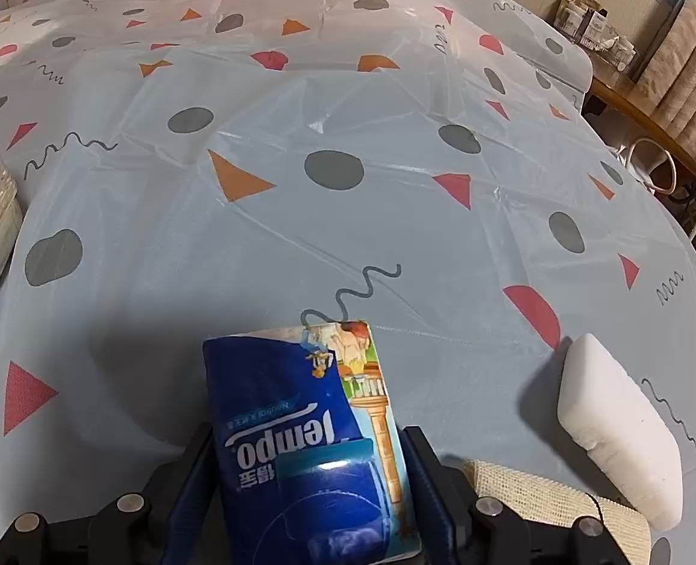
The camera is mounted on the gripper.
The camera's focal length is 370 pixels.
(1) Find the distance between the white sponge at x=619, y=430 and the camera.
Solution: roughly 10.9 cm
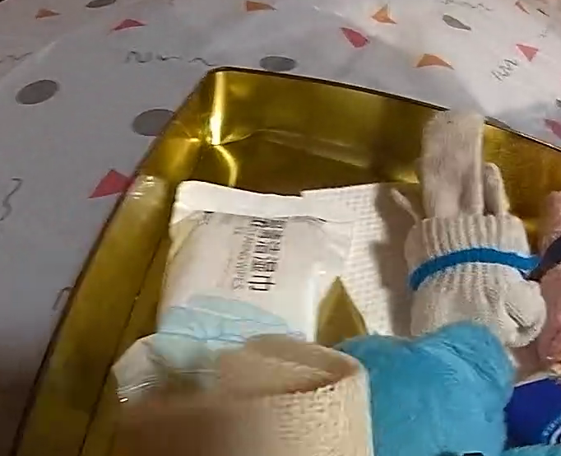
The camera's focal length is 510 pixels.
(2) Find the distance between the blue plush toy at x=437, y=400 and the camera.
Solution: roughly 11.6 cm
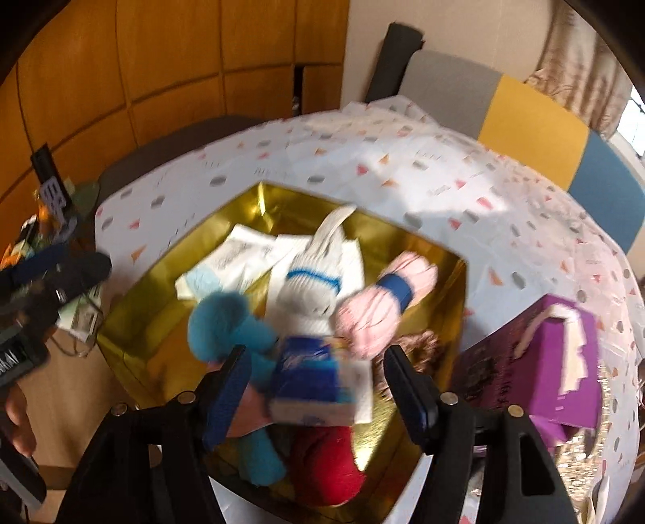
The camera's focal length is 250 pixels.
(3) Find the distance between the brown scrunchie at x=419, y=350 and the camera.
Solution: roughly 20.4 cm
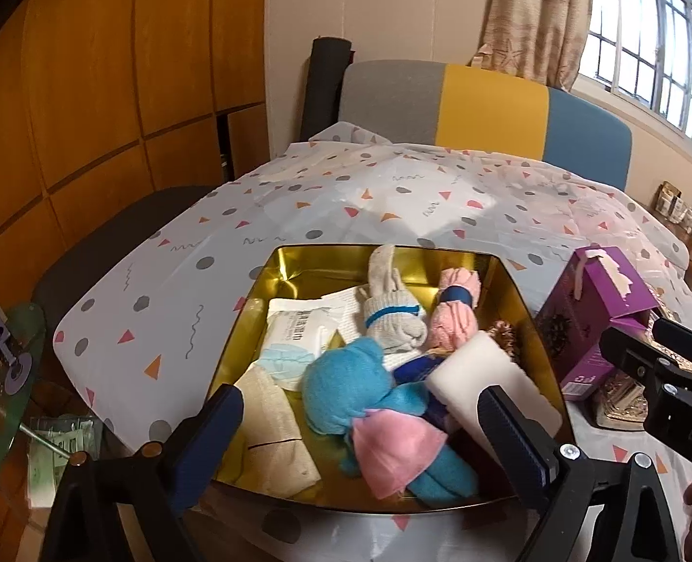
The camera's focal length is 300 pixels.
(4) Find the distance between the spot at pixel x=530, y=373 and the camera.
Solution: roughly 23.2 cm
